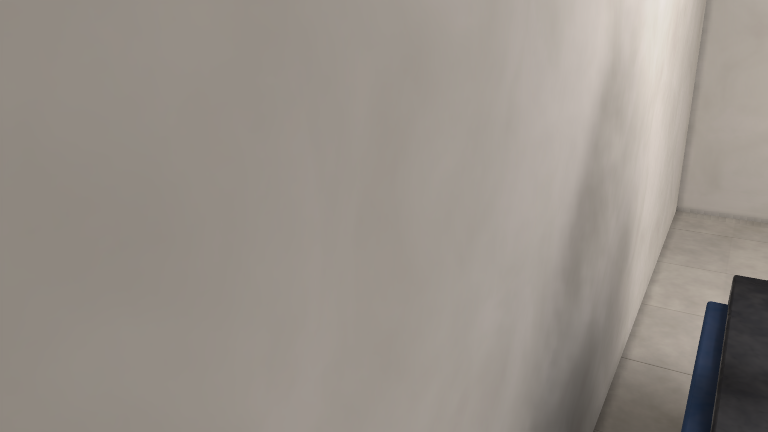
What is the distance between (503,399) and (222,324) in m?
0.84

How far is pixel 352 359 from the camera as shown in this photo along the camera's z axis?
646mm

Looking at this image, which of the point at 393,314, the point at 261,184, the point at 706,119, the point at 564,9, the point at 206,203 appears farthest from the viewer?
the point at 706,119

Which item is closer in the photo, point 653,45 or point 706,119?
point 653,45

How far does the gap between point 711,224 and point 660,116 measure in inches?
65.75

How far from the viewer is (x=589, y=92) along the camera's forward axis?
1.39 meters

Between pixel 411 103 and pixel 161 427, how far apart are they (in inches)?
15.96

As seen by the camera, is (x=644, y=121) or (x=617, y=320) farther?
(x=617, y=320)

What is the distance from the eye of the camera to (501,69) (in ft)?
2.92

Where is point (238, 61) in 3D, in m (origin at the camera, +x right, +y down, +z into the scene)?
(-0.103, -0.109, 0.437)

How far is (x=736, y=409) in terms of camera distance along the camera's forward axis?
1198mm

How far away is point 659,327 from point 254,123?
288.6cm

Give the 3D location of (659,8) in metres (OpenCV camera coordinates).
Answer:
(0.935, -0.704, 2.094)

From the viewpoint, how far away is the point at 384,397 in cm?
72.7

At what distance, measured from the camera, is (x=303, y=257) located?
542 millimetres

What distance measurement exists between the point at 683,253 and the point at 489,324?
298.4 centimetres

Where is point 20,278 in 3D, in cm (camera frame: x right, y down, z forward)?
(-19.1, 3.3, 32.5)

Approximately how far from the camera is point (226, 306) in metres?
0.47

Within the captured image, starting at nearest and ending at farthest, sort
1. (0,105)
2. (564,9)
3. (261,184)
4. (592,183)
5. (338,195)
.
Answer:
(0,105) → (261,184) → (338,195) → (564,9) → (592,183)

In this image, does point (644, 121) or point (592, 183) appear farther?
point (644, 121)

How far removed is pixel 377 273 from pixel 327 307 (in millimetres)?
92

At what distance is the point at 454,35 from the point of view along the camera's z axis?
736mm

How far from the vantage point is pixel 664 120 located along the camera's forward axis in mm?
2737
